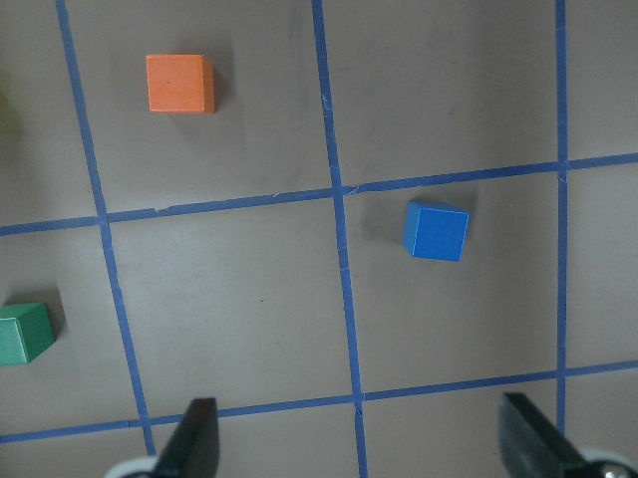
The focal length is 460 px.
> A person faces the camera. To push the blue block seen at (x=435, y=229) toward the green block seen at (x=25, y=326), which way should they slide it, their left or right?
right
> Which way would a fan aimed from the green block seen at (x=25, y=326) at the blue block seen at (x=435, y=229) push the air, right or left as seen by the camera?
right
